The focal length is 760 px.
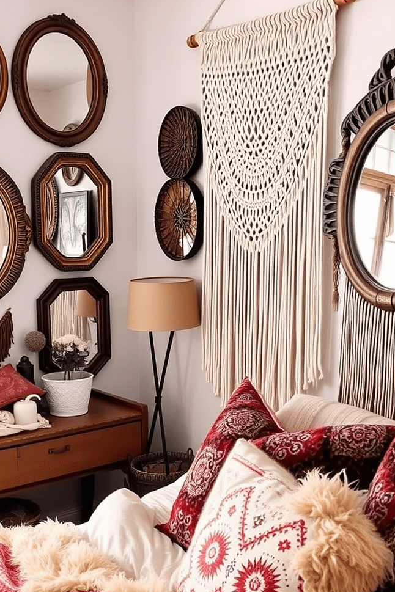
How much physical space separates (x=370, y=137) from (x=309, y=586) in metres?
1.69

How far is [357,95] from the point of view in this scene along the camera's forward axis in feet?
8.79

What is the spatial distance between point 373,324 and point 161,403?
1.47 meters

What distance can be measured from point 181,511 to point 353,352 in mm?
1031

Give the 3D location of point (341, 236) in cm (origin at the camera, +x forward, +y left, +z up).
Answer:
(267, -51, 21)

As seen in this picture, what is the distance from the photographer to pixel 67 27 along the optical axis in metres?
3.49

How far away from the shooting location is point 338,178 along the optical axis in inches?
106

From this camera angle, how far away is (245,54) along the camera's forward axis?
305 cm

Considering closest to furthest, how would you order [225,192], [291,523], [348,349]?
1. [291,523]
2. [348,349]
3. [225,192]

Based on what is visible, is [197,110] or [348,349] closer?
[348,349]

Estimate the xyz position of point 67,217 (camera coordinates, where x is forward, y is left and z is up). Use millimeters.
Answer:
(3560, 601, 364)

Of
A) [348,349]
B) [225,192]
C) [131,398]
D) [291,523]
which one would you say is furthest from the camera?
[131,398]

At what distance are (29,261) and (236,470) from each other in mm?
2059

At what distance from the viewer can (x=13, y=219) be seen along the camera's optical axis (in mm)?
3382

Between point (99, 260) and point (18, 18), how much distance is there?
1.12 meters

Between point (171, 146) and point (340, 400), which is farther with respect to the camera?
point (171, 146)

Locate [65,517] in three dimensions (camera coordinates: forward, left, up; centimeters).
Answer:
(362, 64, -107)

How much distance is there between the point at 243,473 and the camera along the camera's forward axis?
164cm

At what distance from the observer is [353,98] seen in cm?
270

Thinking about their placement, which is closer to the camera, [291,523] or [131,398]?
[291,523]

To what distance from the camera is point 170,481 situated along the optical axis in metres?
3.11

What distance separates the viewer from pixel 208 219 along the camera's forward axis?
329cm

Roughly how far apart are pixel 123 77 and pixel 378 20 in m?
1.50
